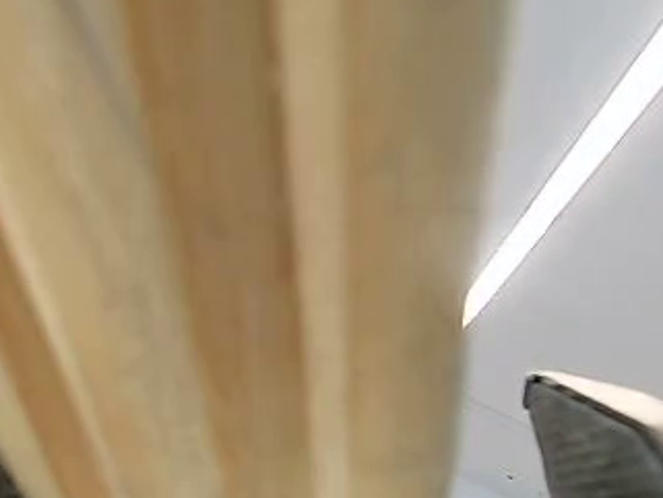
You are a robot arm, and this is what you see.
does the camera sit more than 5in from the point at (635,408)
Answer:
no
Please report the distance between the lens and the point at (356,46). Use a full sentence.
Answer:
Relative to the camera, the point at (356,46) sits at a depth of 2.4in.
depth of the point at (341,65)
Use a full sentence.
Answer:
From the viewpoint of this photo, the point at (341,65) is 2.5in away.
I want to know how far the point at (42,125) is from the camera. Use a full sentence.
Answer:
From where the picture was taken, the point at (42,125) is about 2.3in away.
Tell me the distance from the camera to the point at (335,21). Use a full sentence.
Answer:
The depth of the point at (335,21) is 2.2in.
